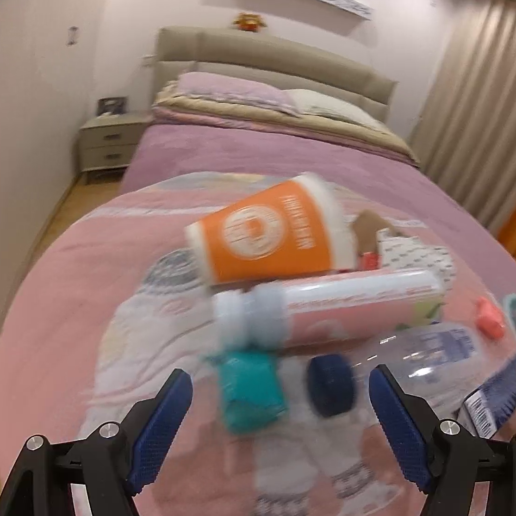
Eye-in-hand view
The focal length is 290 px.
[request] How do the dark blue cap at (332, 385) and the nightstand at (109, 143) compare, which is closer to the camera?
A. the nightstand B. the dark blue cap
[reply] B. the dark blue cap
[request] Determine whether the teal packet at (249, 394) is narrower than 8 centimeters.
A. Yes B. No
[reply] A. Yes
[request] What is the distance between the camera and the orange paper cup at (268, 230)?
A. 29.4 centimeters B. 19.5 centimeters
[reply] B. 19.5 centimeters
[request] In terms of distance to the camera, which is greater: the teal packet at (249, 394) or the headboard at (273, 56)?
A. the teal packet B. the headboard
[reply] B. the headboard
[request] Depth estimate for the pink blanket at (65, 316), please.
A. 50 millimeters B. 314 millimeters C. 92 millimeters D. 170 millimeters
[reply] D. 170 millimeters
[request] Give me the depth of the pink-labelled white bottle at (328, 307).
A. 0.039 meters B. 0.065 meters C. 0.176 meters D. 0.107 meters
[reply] C. 0.176 meters
